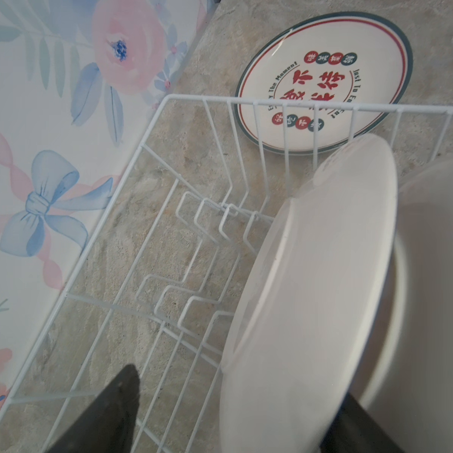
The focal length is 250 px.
Operator: If the lettered plate near (339, 57) were pushed a little toward the left edge of the frame, would it get farther from the centre?
(A) no
(B) yes
Robot: (A)
Operator: To get the lettered plate near (339, 57) centred in the shot as soon as possible, should the camera turn left or right?
(A) left
(B) right
Robot: (B)
